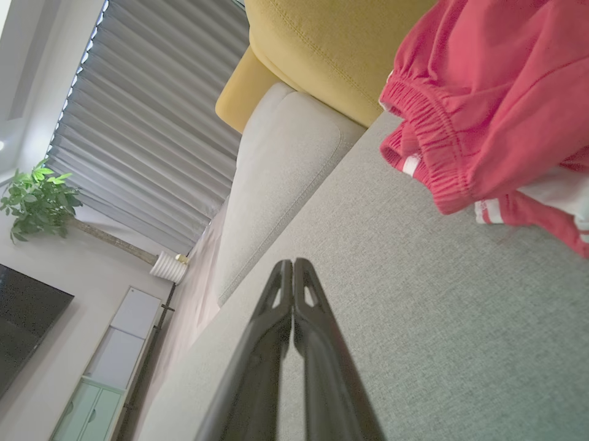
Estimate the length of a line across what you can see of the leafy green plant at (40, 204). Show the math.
Actual size ~ 69.5 cm
Opposite edges: (28, 172), (53, 234)
Size in the image = sqrt((53 - 28)**2 + (234 - 172)**2) = 67 px
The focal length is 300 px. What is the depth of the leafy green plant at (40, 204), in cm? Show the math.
Depth = focal length * actual size / size in the image = 300 * 69.5 / 67 = 311.2 cm
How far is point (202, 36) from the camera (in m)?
3.162
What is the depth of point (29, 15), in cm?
255.4
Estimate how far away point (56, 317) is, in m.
2.572
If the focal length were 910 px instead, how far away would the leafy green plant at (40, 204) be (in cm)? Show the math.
Depth = focal length * actual size / size in the image = 910 * 69.5 / 67 = 944.0 cm
